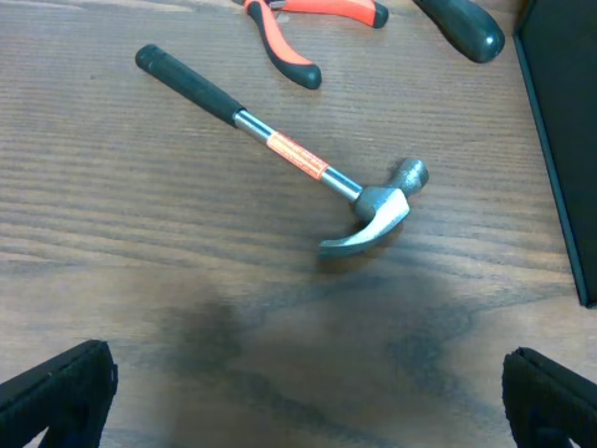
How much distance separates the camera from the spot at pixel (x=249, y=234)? 19.4 cm
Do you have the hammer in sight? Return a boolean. True
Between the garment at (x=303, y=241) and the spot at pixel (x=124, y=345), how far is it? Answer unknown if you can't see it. unknown
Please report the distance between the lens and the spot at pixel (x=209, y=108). 22.5 cm
